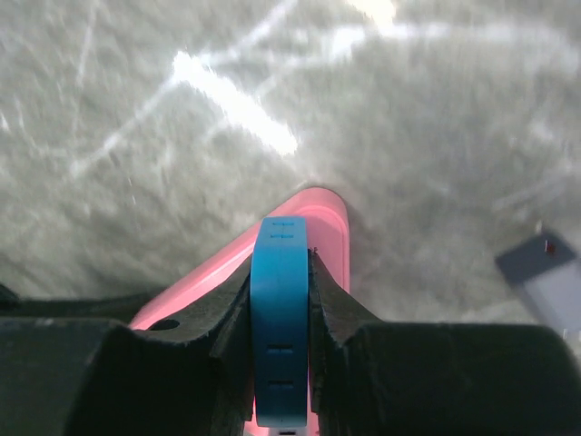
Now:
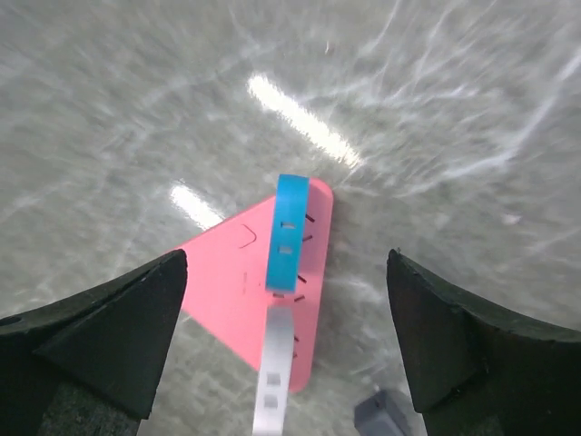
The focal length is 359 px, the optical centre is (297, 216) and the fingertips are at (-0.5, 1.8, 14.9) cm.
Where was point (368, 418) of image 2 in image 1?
[540, 277]
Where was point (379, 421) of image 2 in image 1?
[562, 282]
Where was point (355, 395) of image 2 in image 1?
[498, 240]
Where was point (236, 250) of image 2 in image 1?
out of view
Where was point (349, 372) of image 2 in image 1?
[495, 204]
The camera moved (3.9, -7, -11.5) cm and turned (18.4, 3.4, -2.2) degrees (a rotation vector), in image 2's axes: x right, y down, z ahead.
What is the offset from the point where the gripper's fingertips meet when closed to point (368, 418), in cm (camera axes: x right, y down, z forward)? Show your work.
Same point in image 1: (540, 277)
Lens distortion: small
Corrected for the turn = (540, 277) rotated by (-18.4, -3.4, 2.2) degrees = (531, 412)
Disparity in x = 531 - 368 = 163 px
Pixels from centre = 531 - 297 = 234 px
Depth = (focal length * move right - pixels from centre * move ahead) / disparity = (359 * 3.9 - 234 * (-11.5)) / 163 = (1400.1 - (-2691)) / 163 = 4091.1 / 163 = 25.1 cm
Right of the camera: about 5.1 cm
Down from the camera: about 14.3 cm
Offset = (right, down, depth) - fingertips = (5.1, 14.3, 25.1) - (-0.5, 1.8, 14.9) = (5.6, 12.5, 10.2) cm
Between the fingers? no
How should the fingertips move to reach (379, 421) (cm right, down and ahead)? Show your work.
Same point in image 1: (562, 282)
Lens distortion: small
Corrected for the turn = (562, 282) rotated by (-18.4, -3.4, 2.2) degrees = (555, 419)
Disparity in x = 555 - 379 = 176 px
Pixels from centre = 555 - 297 = 258 px
Depth = (focal length * move right - pixels from centre * move ahead) / disparity = (359 * 3.9 - 258 * (-11.5)) / 176 = (1400.1 - (-2967)) / 176 = 4367.1 / 176 = 24.8 cm
Right of the camera: about 5.8 cm
Down from the camera: about 14.4 cm
Offset = (right, down, depth) - fingertips = (5.8, 14.4, 24.8) - (-0.5, 1.8, 14.9) = (6.3, 12.6, 9.9) cm
Between the fingers? no
